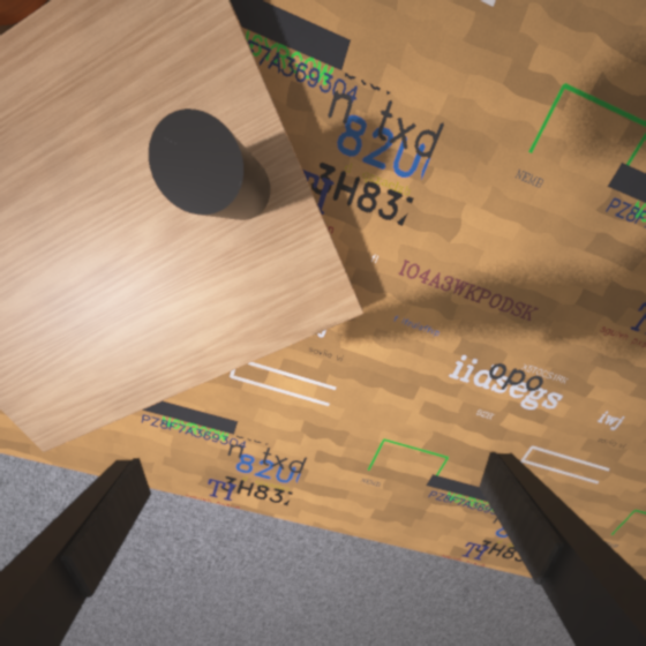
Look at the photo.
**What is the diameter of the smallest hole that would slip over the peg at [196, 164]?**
around 0.03 metres

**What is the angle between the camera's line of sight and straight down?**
around 19°

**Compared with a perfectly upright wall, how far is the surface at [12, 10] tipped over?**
around 2°

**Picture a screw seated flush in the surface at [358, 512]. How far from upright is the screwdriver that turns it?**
around 0°

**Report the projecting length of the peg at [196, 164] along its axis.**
around 0.05 metres

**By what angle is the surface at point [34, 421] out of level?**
around 0°

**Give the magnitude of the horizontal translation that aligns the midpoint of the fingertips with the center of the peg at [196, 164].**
around 0.10 metres

